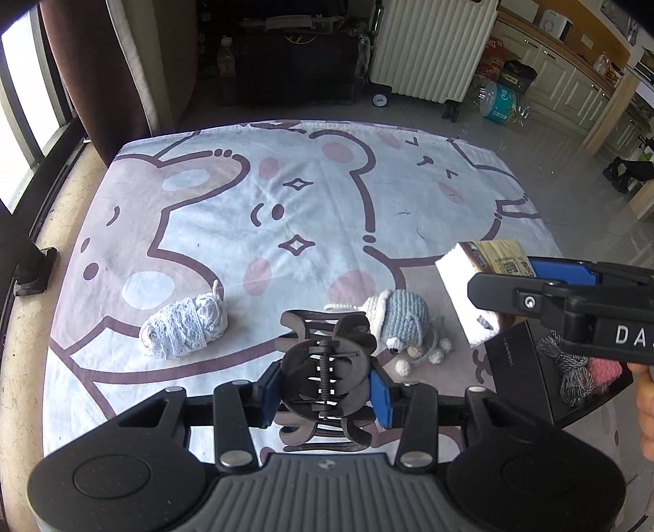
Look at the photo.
Judging by eye, the surface at (379,438) is 0.237 metres from the camera.
The z-distance from the camera to the surface at (258,47) is 0.591 metres.
The depth at the surface at (115,296) is 0.272 metres.
The camera's distance to the surface at (69,346) comes out to 0.242 metres.
The offset in depth of the surface at (131,183) relative to the surface at (390,436) is 0.110 metres.
Looking through the camera, the surface at (362,346) is about 0.144 metres away.
